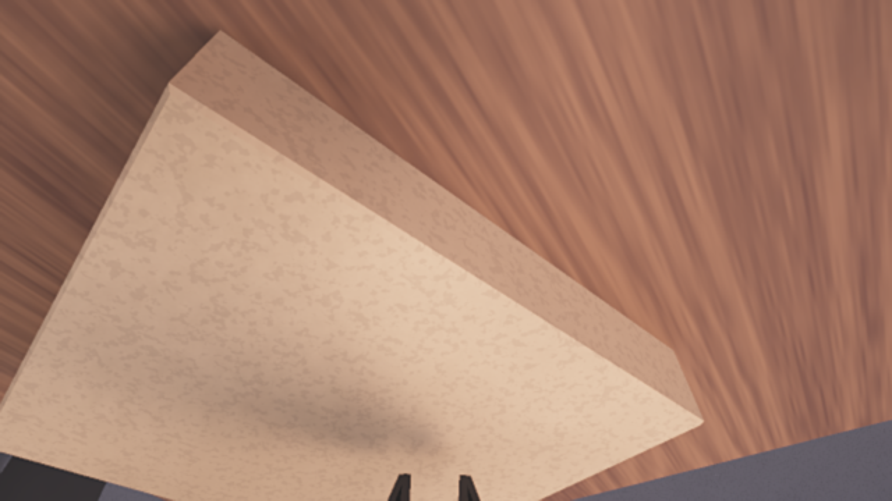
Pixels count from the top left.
Input: From the tips of the fingers, how far forward along the approach axis is the spot at pixel [870, 262]?
Output: 1.7 centimetres.
Input: Along the gripper's pointing direction, how far is the fingertip plane from the spot at pixel [835, 390]?
Output: 3.4 centimetres.
Input: Which way should I jog the tool to line it up with the box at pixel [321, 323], left or right?
Output: Left.
Input: does the spot at pixel [698, 201] fall within 5 centimetres of gripper tips
True or false?
Output: False.
Input: How far laterally do the gripper fingers have to travel to be aligned with the spot at pixel [870, 262]?
Output: Right by 9.2 centimetres.
